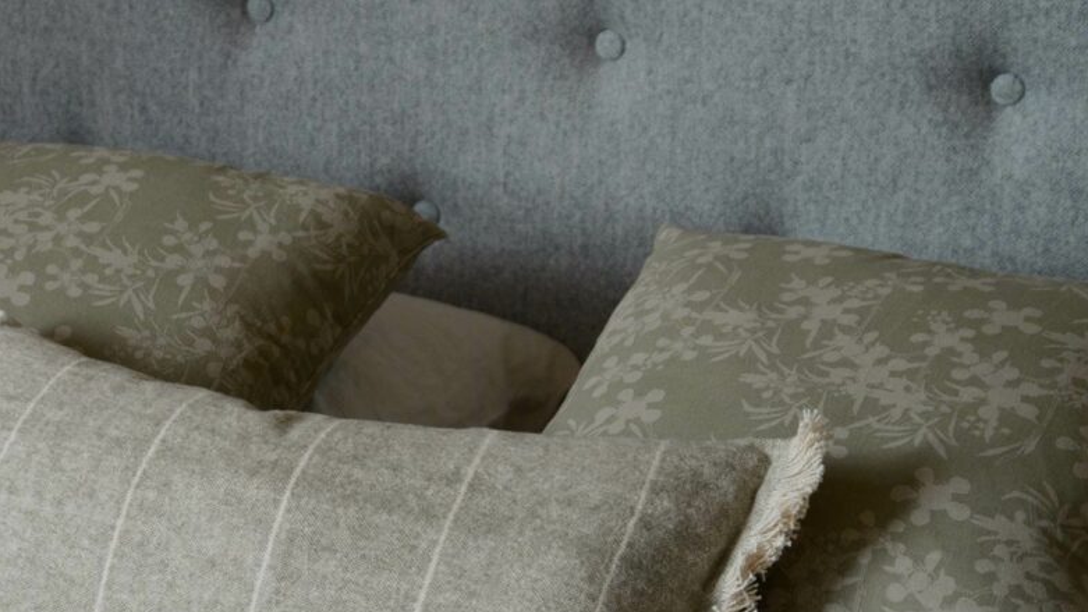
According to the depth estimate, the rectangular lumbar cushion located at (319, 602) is 1.51 m from the camera.
